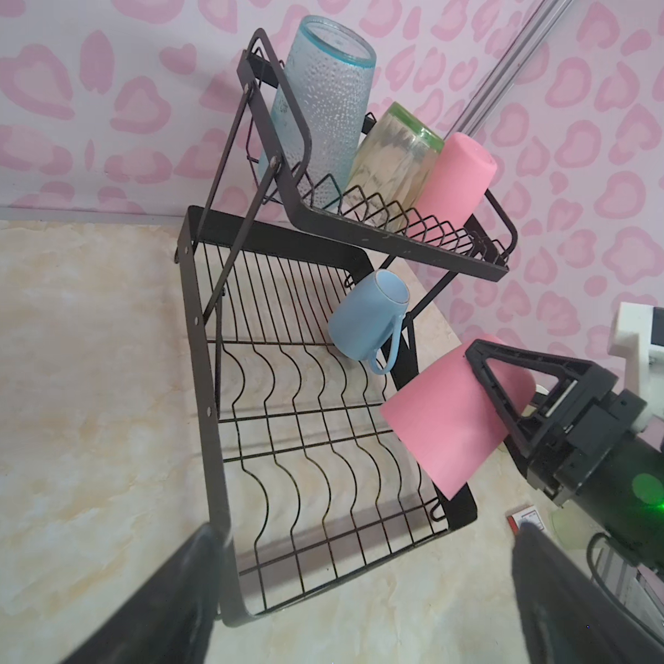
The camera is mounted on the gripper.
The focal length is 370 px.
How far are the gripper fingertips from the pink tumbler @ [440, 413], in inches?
7.0 in.

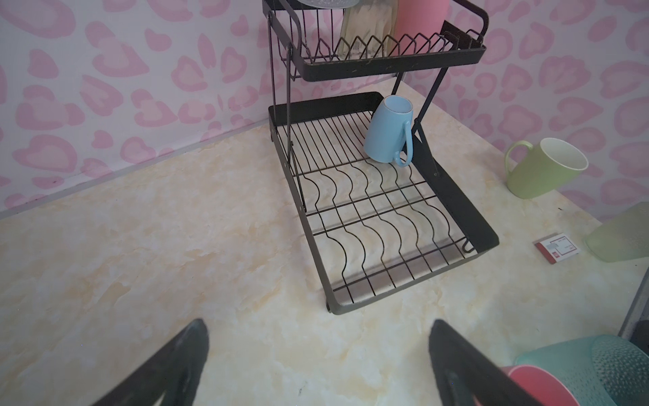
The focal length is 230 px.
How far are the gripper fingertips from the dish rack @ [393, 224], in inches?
13.6 in.

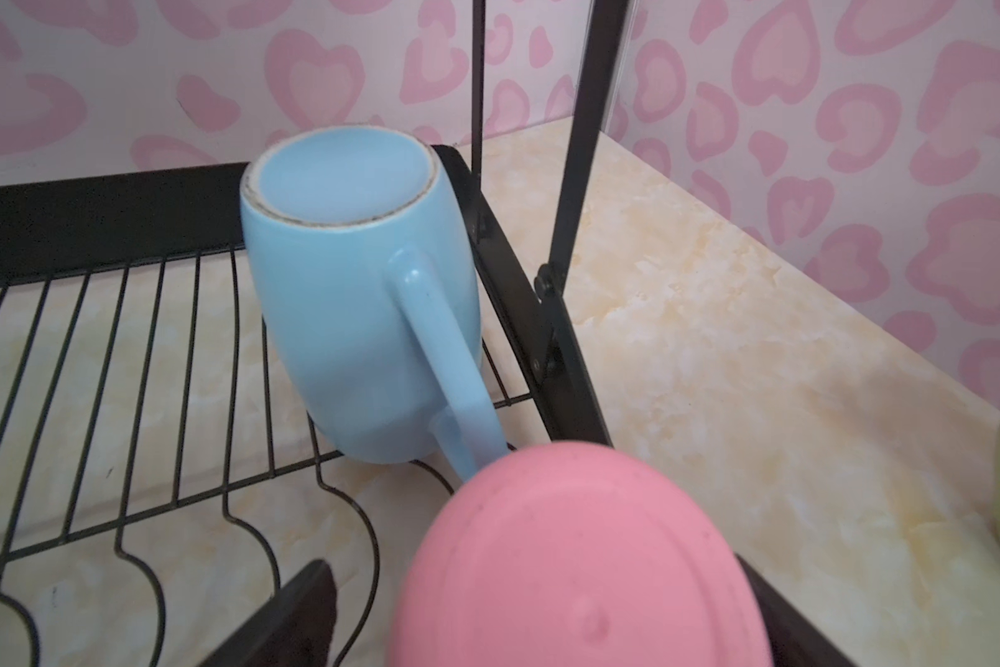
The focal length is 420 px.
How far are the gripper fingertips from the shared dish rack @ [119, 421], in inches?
8.1 in.

